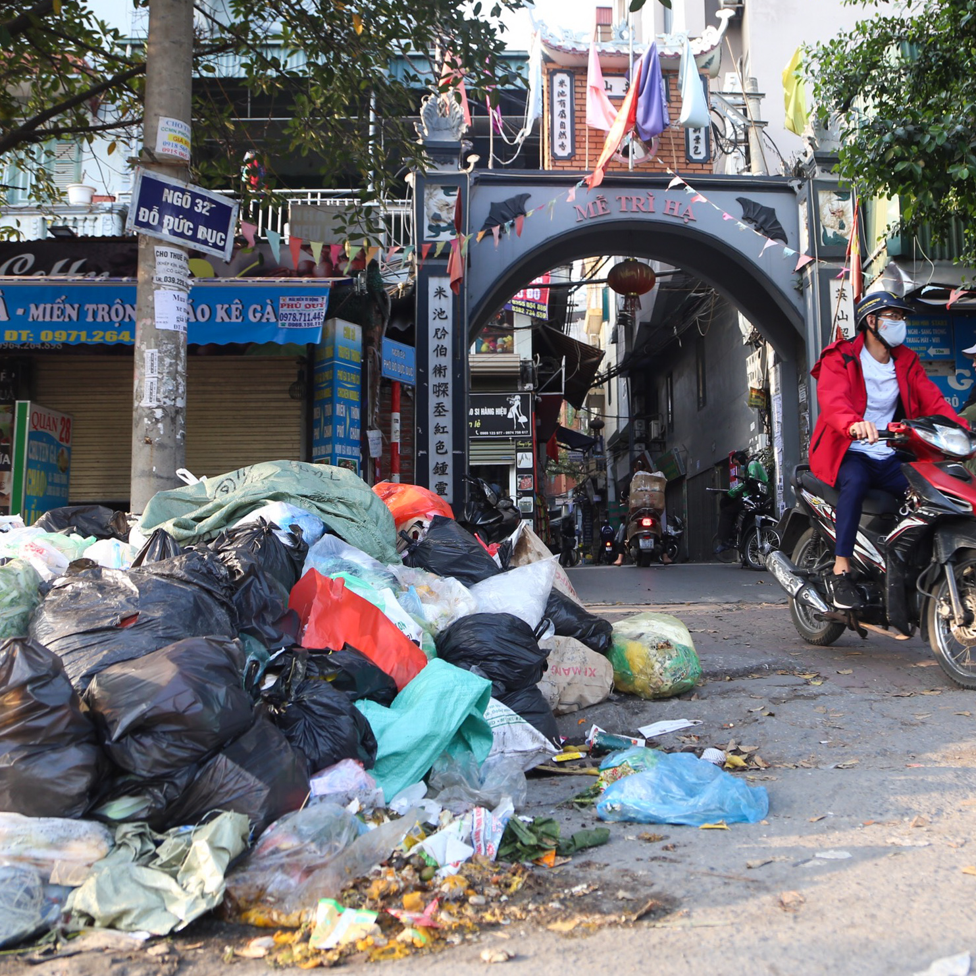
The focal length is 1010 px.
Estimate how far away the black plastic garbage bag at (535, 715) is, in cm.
355.3
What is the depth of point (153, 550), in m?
3.865
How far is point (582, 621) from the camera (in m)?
4.480
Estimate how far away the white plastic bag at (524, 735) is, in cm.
323.2
